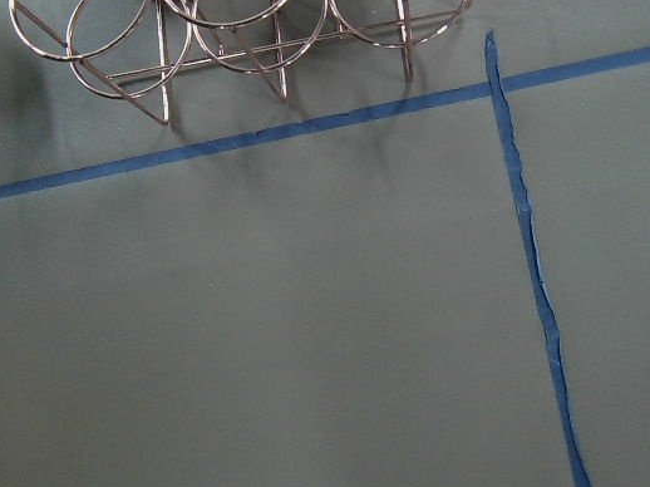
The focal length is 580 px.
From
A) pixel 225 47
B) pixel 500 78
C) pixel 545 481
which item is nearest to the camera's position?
pixel 545 481

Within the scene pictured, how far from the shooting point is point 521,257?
0.374 m

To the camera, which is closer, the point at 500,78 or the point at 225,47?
the point at 500,78

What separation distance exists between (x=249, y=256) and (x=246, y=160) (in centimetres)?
6.9

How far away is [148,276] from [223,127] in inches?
4.69

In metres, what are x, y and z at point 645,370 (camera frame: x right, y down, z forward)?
(0.191, 0.076, 0.357)

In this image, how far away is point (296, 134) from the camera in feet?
1.330

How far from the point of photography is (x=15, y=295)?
42.2 centimetres

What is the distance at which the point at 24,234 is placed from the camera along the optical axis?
1.400 feet

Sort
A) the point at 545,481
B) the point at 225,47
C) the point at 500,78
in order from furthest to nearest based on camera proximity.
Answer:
1. the point at 225,47
2. the point at 500,78
3. the point at 545,481

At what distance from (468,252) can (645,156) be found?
0.405 feet

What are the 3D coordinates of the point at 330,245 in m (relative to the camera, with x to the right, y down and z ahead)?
(0.004, 0.001, 0.393)

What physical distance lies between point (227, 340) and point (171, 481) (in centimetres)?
10.1

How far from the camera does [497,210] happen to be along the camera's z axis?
14.95 inches

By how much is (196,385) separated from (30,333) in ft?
0.434

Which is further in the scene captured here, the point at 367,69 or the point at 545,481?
the point at 367,69

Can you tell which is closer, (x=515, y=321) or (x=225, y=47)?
(x=515, y=321)

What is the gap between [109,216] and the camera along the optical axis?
16.48 inches

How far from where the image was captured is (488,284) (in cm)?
37.6

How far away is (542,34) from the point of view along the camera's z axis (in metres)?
0.389

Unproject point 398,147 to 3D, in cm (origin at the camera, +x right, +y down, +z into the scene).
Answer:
(4.9, -6.5, 39.4)

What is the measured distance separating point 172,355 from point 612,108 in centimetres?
33.2

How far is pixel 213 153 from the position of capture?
1.354 feet
